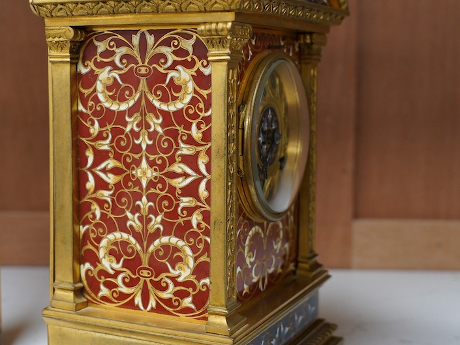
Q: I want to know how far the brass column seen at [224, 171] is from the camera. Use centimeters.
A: About 58.7 cm
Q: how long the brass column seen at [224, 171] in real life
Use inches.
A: About 6.5 in
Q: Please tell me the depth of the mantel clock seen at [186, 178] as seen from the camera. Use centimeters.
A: About 60.7 cm
